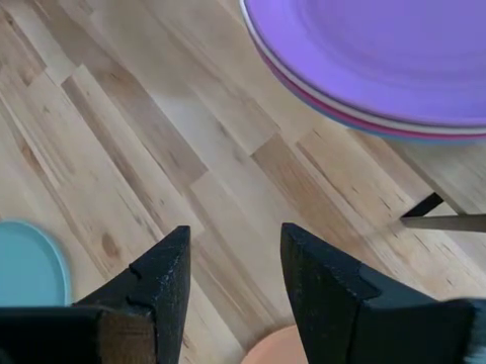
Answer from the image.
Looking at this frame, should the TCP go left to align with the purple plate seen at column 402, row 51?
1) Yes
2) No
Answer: 2
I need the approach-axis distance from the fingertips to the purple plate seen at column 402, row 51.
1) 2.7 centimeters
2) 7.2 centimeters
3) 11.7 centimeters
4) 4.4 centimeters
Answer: 2
